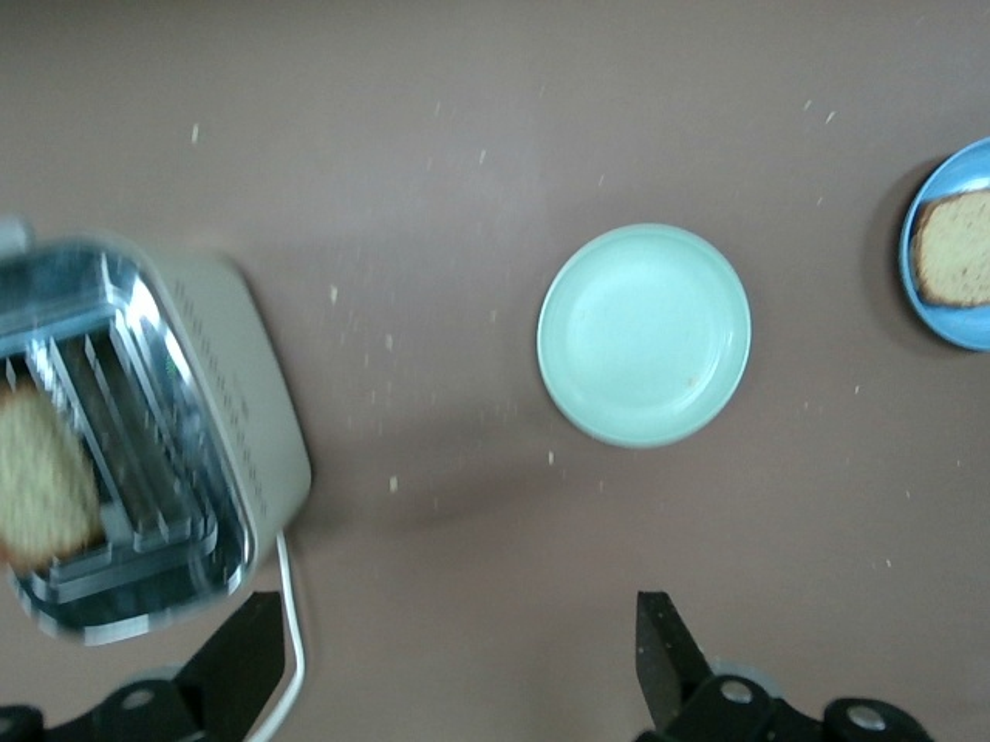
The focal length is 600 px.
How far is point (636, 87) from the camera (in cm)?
53.4
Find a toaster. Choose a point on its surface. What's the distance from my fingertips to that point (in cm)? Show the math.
Where the fingertips would meet: pixel (462, 604), depth ≈ 16.4 cm
Toaster: pixel (234, 449), depth ≈ 39.1 cm
Ahead = object depth - fingertip depth = 39.1 - 16.4 = 22.7 cm
Right of the fingertips ≈ -16.4 cm
Down from the fingertips ≈ -1.5 cm
Distance = √(ahead² + right² + down²) = √(22.7² + (-16.4)² + (-1.5)²) = 28.0 cm
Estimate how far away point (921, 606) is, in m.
0.626
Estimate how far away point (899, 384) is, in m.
0.591
